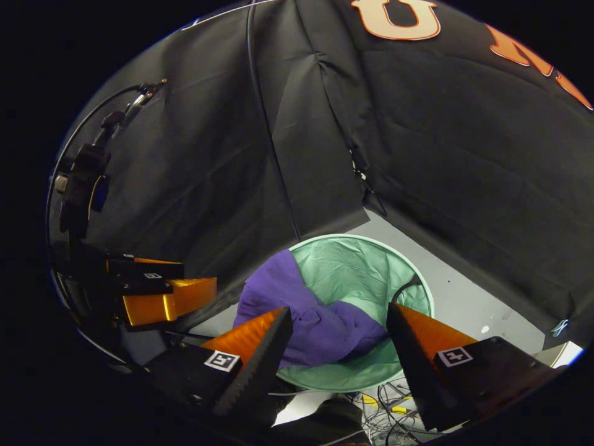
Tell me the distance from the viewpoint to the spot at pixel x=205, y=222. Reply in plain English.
Roughly 0.876 metres from the viewpoint.

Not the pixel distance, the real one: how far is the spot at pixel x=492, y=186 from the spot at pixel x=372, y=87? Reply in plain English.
Best guess: 0.616 metres.

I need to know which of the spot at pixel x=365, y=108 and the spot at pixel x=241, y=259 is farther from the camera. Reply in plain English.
The spot at pixel x=241, y=259 is deeper.

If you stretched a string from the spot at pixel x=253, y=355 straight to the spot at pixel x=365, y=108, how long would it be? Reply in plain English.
About 0.930 metres.

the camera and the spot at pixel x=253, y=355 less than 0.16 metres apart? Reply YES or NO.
YES

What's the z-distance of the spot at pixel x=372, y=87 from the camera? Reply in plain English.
Maybe 0.563 metres.

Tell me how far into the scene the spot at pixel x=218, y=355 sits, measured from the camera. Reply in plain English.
The camera is 0.074 metres from the spot at pixel x=218, y=355.

